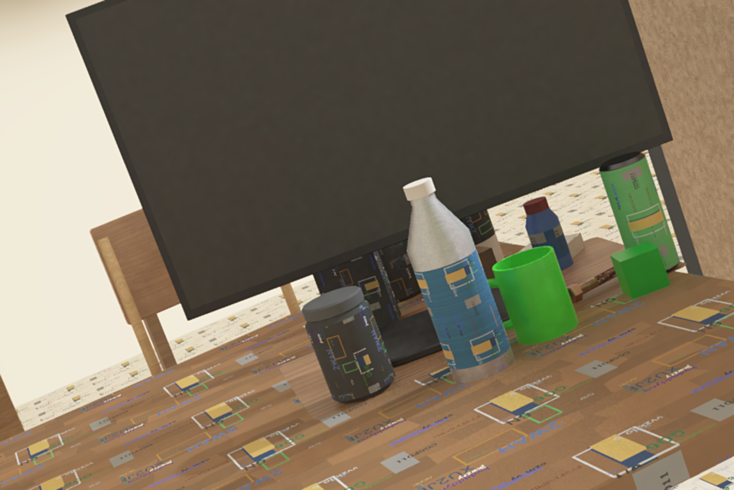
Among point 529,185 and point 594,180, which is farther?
point 594,180

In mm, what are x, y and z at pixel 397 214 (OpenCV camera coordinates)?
(36, -35, 1581)

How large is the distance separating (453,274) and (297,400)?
0.29 meters

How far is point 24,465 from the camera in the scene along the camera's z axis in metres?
1.71

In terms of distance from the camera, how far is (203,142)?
1.55 metres

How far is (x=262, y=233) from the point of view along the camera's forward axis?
1.57m

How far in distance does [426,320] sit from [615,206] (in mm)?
281

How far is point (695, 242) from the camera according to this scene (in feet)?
7.20

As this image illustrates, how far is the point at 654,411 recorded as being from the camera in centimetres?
113.0

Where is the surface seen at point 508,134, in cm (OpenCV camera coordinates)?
(16.3, -12.8, 157.4)

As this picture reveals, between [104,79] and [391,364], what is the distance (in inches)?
17.88

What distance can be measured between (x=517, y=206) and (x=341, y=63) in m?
4.70

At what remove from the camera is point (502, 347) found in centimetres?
138.3

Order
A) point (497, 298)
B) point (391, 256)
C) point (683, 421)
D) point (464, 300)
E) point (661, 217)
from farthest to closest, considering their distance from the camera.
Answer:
1. point (391, 256)
2. point (497, 298)
3. point (661, 217)
4. point (464, 300)
5. point (683, 421)

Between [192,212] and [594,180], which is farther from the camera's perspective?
[594,180]

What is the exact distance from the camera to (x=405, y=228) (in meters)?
1.58

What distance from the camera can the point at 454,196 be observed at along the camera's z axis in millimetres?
1582
